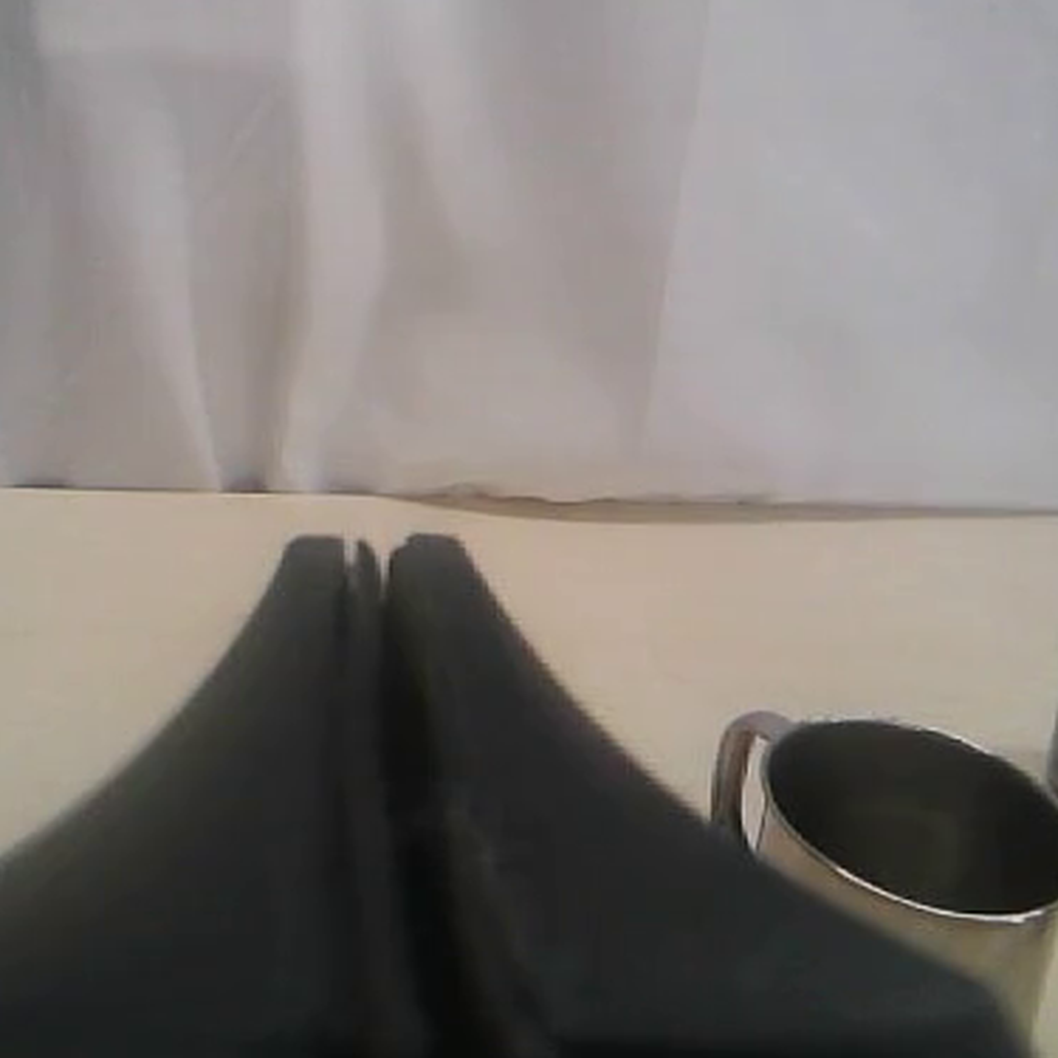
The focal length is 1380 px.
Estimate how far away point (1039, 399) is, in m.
0.728
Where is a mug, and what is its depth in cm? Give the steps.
Position in the image: (909, 828)
Endpoints: (739, 717), (1057, 922)
Span in the image = sqrt((1057 - 739)**2 + (922 - 717)**2) = 378 px
Real span ~ 10.9 cm
Distance = focal length * real span / span in the image = 1380 * 10.9 / 378 = 39.8 cm
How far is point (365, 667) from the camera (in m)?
0.097
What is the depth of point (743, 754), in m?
0.432
